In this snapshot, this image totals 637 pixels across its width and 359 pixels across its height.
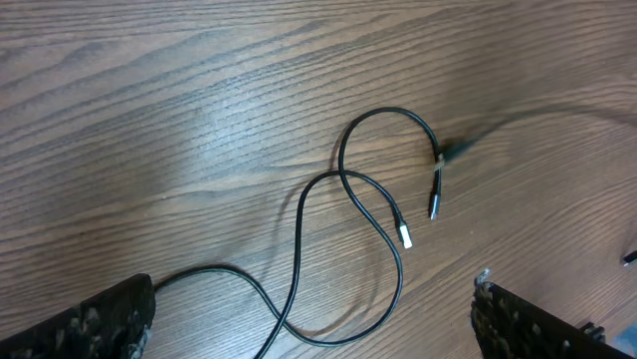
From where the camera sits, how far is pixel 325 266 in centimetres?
32.4

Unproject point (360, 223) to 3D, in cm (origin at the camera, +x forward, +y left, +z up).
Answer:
(33.5, -4.3, -4.5)

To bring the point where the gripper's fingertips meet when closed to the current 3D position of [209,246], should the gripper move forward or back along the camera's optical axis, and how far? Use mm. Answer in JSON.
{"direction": "forward", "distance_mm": 185}

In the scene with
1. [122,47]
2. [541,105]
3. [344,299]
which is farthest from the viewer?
[541,105]

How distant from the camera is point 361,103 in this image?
324 millimetres

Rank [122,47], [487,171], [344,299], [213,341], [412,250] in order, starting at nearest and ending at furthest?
[122,47] → [213,341] → [344,299] → [412,250] → [487,171]

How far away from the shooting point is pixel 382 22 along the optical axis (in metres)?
0.326

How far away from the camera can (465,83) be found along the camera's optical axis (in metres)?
0.373

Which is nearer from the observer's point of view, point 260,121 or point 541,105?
point 260,121

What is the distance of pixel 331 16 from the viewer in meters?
0.305

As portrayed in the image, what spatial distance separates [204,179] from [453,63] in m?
0.295

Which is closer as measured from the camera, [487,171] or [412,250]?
[412,250]

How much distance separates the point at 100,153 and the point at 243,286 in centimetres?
16.0

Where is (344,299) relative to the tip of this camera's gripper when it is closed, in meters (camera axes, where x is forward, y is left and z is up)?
(0.241, -0.027, -0.090)

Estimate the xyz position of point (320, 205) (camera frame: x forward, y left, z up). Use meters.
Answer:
(0.317, -0.001, -0.025)

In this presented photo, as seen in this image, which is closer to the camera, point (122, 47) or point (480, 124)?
point (122, 47)

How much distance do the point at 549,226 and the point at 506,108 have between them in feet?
0.620

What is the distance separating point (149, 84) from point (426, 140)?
0.902ft

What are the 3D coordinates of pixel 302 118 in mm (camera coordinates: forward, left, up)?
(302, 16, 57)

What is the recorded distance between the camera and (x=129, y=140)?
0.250 m

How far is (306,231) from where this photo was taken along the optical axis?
12.32 inches

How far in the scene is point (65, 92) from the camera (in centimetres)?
23.2

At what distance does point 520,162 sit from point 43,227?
50.2cm

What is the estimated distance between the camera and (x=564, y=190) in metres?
0.460

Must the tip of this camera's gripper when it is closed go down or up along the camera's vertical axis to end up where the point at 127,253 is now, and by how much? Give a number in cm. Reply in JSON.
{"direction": "down", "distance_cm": 2.5}

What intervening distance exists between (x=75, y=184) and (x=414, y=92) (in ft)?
1.049

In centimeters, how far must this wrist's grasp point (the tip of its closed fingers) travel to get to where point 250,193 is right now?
20.5
